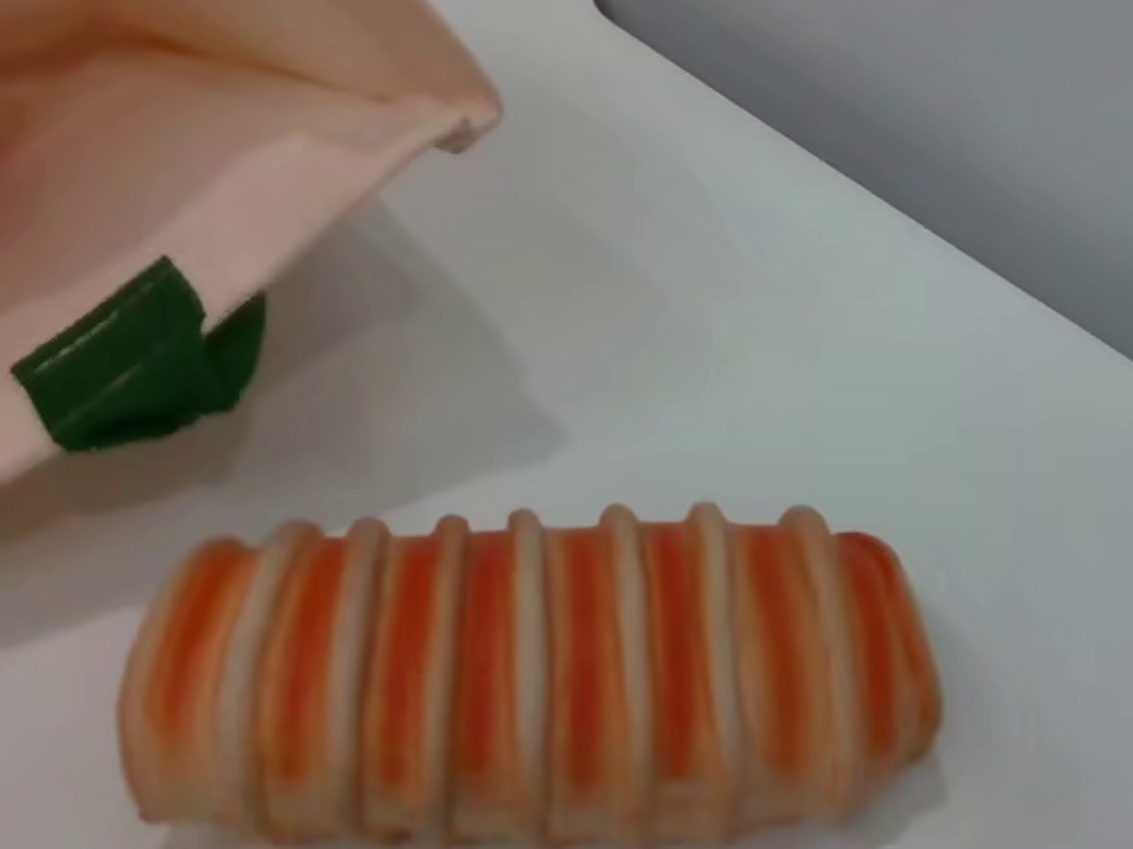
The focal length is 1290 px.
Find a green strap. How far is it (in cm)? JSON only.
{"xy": [135, 373], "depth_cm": 27.8}
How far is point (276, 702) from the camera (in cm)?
23.3
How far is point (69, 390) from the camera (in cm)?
27.6
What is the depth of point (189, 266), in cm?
29.6
